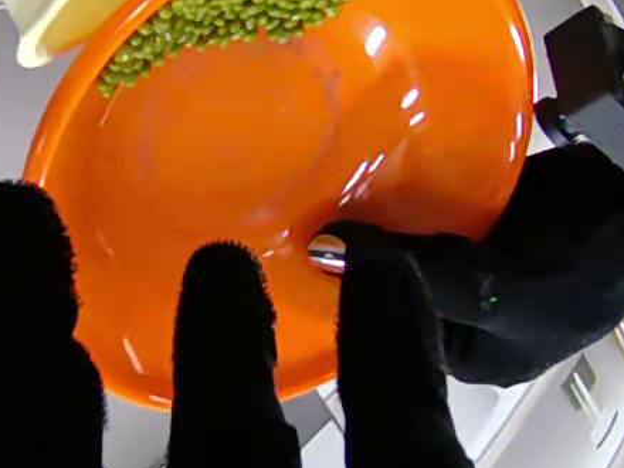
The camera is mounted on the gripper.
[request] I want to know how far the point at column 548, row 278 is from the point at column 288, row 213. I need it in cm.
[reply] Roughly 9.2 cm in a straight line.
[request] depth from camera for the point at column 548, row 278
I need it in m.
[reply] Estimated at 0.279 m.
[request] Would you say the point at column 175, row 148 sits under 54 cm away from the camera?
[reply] yes
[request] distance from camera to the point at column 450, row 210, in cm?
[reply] Close to 29.8 cm.
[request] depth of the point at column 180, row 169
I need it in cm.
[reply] About 26.7 cm.
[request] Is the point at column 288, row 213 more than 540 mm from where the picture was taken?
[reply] no
